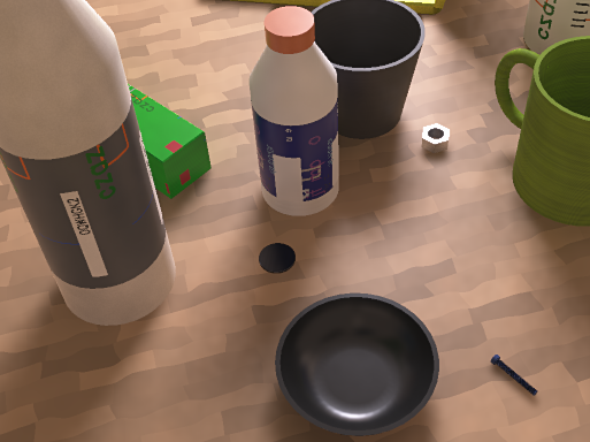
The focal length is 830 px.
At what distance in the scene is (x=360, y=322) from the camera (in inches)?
20.12

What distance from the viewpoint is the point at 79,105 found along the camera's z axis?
15.74 inches

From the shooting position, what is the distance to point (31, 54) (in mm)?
380

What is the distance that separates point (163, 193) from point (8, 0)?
0.816 ft

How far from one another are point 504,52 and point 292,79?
265 millimetres

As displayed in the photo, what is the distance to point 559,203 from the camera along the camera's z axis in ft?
1.82

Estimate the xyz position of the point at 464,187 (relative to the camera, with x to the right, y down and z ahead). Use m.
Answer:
(0.122, -0.024, 0.593)

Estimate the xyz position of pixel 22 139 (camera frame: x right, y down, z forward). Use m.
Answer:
(-0.134, -0.040, 0.408)

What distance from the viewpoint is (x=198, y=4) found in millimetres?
758

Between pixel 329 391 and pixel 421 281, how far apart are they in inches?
4.04

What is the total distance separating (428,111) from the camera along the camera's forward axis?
0.65 m

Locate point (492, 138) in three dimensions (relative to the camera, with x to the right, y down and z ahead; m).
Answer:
(0.150, -0.062, 0.623)

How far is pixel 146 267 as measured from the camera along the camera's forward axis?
0.51m

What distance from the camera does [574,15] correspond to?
2.074 ft

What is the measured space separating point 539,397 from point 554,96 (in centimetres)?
21.9

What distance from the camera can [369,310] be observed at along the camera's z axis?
0.51 meters
